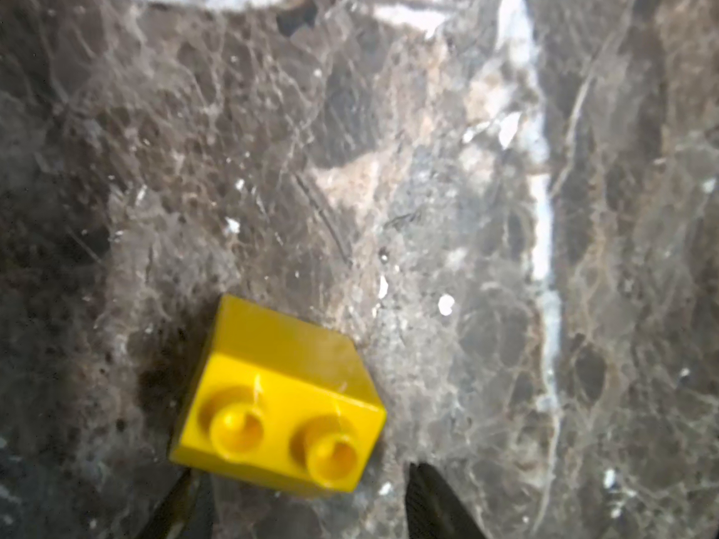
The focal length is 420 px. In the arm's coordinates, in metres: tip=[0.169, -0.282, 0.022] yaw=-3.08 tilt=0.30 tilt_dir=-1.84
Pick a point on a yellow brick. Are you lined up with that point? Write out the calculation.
Yellow brick: at (282, 415)
Where the gripper would land: (299, 453)
Error right in the picture ≈ -0.005 m
Error up in the picture ≈ 0.027 m
Picture right, in the arm's axes = (cos(yaw), sin(yaw)) = (cos(-3.08), sin(-3.08)) = (-0.998, -0.062)
Picture up, in the arm's axes = (-sin(yaw), cos(yaw)) = (0.062, -0.998)
Move = error right · picture right + error up · picture up = -0.005 · (-0.998, -0.062) + 0.027 · (0.062, -0.998) = (0.007, -0.027) m
Target = tip + move = (0.169, -0.282) + (0.007, -0.027) = (0.176, -0.309) m
Length of the move = √(0.007² + (-0.027)²) = 0.028 m
Lined up (within 0.02 m)? 0.028 ≥ 0.02, so no
